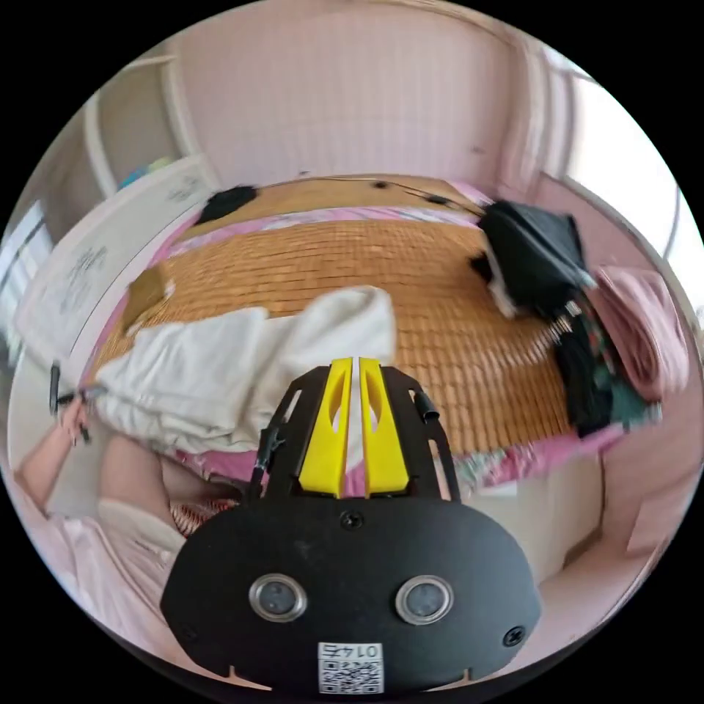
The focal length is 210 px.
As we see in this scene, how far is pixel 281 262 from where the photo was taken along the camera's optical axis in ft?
1.982

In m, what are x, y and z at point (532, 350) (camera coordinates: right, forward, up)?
(0.424, 0.375, 0.022)

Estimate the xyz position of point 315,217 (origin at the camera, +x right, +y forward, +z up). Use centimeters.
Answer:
(-16.9, 81.1, 65.6)

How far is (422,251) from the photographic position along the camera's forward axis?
1.950ft

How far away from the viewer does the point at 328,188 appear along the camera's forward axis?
1143 millimetres

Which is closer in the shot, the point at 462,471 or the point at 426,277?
the point at 462,471

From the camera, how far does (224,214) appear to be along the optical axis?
1062mm

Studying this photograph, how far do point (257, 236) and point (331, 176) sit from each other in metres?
1.279

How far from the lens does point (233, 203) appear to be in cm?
112.1

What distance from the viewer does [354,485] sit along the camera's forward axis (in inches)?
10.39

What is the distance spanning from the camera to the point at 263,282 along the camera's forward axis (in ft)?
1.810

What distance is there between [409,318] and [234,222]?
3.950 feet

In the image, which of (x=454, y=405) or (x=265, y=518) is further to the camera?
(x=454, y=405)

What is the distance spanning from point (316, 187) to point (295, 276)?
120.0 cm

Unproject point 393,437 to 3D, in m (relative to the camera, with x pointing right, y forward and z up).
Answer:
(0.015, 0.072, -0.029)

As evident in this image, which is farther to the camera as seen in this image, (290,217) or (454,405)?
(290,217)

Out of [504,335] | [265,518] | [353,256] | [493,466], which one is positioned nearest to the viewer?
[265,518]

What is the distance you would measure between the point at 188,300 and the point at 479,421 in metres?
0.868

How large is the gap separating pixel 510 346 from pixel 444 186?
5.366 feet

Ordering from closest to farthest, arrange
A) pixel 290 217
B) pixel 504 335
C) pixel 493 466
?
1. pixel 493 466
2. pixel 504 335
3. pixel 290 217

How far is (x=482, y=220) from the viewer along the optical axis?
391 millimetres

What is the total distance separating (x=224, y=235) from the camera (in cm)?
83.4

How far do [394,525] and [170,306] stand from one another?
0.856m
